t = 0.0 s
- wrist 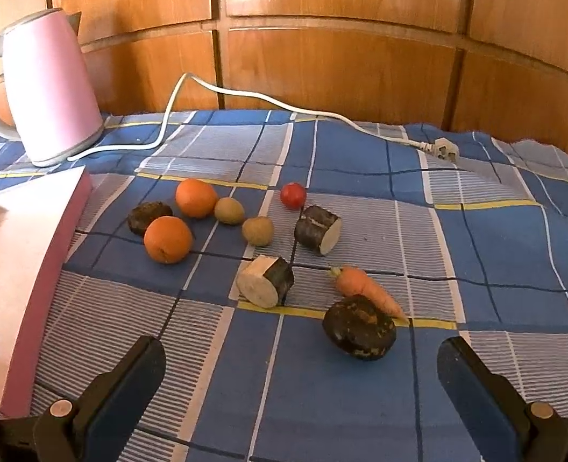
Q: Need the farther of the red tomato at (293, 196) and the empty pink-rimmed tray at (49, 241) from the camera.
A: The red tomato.
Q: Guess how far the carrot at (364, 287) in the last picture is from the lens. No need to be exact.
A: 9 in.
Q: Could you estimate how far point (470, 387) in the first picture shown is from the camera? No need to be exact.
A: 3 in.
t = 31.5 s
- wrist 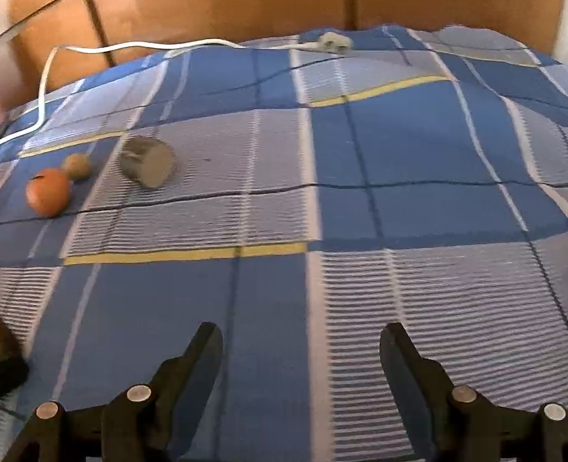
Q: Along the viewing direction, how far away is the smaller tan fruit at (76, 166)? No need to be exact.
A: 9 in.
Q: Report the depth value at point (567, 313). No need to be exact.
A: 5 in.
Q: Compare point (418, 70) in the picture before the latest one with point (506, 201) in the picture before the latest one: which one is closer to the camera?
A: Point (506, 201) in the picture before the latest one.
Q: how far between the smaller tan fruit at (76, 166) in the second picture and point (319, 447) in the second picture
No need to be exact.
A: 10 in.
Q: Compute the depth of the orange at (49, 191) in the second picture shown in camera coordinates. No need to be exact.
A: 8 in.
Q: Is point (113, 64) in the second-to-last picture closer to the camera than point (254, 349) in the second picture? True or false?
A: False.
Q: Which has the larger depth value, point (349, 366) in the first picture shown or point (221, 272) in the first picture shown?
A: Point (221, 272) in the first picture shown.
